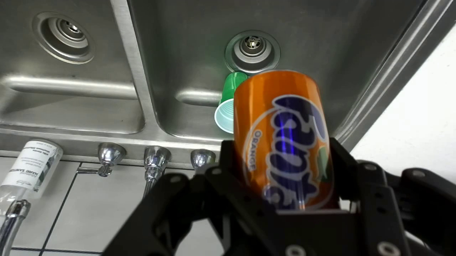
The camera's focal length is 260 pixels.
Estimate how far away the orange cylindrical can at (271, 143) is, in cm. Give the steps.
Physical span ≈ 5.1 cm
Opposite edges: (235, 148), (328, 136)
Apparent span = √((328 − 235)² + (148 − 136)²) = 94 px
Depth = focal length × physical span ÷ apparent span = 260 × 5.1 ÷ 94 = 14.1 cm
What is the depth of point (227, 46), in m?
0.520
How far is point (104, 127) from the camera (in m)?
0.558
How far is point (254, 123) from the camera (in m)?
0.141
